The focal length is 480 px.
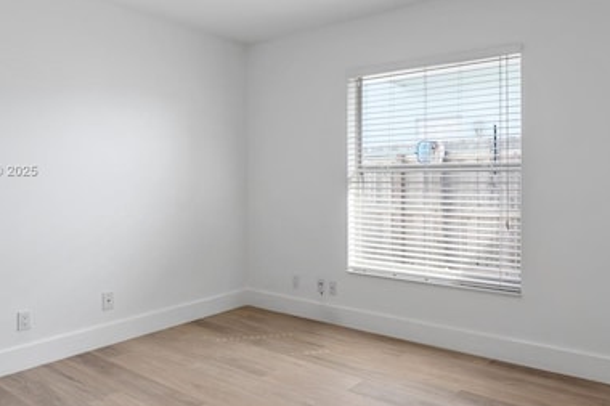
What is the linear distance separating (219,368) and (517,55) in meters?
2.87

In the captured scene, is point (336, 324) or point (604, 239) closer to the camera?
point (604, 239)

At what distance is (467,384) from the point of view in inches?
113

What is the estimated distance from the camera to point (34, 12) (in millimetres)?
3284

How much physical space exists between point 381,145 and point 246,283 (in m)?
2.01

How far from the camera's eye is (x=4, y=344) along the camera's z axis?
3269 millimetres

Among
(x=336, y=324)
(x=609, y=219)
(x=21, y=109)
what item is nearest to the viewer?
(x=609, y=219)

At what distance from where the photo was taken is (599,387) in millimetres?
2748

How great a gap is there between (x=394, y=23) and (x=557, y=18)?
1221 millimetres

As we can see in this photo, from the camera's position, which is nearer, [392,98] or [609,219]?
[609,219]

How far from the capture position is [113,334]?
3.81 metres

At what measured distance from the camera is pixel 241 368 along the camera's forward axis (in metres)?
3.26

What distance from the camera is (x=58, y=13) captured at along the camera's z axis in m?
3.40

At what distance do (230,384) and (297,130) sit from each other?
7.33 ft

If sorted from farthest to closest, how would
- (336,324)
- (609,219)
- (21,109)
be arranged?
(336,324), (21,109), (609,219)

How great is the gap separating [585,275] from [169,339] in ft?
9.87

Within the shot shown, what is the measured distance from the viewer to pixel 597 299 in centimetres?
281

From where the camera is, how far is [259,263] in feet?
15.6

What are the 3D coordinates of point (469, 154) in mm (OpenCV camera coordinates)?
(1182, -348, 3318)

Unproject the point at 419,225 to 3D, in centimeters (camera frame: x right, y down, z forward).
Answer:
(89, 17, 364)

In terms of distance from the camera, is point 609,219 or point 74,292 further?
point 74,292

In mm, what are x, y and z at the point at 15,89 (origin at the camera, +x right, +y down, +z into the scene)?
(-1864, -751, 3240)

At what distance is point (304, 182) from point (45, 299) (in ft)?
6.96
